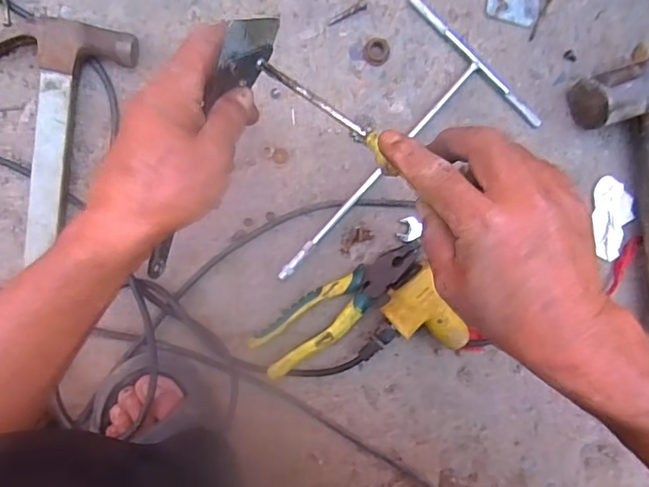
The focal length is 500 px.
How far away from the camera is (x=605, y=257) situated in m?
0.529

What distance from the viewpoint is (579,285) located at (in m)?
0.264

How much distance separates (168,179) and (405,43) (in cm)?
31.9

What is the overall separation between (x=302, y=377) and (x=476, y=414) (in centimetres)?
19.2

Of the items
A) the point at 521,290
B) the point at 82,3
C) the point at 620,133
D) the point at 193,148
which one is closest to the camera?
the point at 521,290

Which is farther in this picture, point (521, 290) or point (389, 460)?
point (389, 460)

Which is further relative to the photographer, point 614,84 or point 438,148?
point 614,84

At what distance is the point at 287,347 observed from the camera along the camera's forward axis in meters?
0.505

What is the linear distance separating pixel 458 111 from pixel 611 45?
0.178 metres

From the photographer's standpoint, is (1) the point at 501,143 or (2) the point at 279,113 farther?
(2) the point at 279,113

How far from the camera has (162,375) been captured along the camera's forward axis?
47.9cm

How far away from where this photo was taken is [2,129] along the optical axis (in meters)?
0.465

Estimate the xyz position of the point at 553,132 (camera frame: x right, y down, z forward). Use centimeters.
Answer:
(23.7, -11.4, 51.4)

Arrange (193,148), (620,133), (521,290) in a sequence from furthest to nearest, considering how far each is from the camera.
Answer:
(620,133), (193,148), (521,290)

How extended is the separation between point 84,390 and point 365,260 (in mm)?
307

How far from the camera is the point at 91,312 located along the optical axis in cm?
28.7

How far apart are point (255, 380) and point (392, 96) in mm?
320

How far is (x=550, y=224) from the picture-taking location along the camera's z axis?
0.259 metres

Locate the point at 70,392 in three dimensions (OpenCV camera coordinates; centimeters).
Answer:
(-25.0, 14.7, 49.0)

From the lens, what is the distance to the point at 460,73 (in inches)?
19.58

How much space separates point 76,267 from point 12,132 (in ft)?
0.909

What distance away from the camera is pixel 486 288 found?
26.8 cm

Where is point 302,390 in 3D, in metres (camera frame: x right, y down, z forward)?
(-0.023, 0.151, 0.511)
